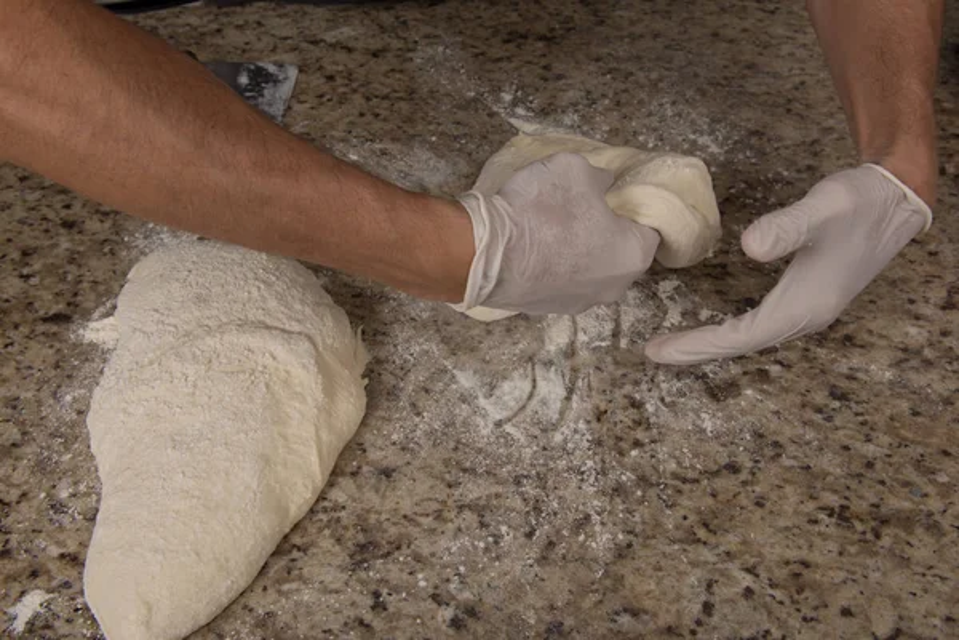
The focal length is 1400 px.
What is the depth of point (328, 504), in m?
0.892
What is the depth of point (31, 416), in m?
0.932
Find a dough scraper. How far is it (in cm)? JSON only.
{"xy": [259, 84], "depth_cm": 120.3}
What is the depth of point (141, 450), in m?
0.863
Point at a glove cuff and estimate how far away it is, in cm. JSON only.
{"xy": [483, 253], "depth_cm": 88.2}
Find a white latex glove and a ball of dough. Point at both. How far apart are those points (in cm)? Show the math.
White latex glove: pixel (819, 264), depth ≈ 92.3 cm
Ball of dough: pixel (628, 196), depth ≈ 94.8 cm
Gap across the image ≈ 13.2 cm
Depth gap = 94.8 - 92.3 = 2.5 cm
Total distance = √(gap across the image² + depth gap²) = √(13.2² + 2.5²) = 13.4 cm
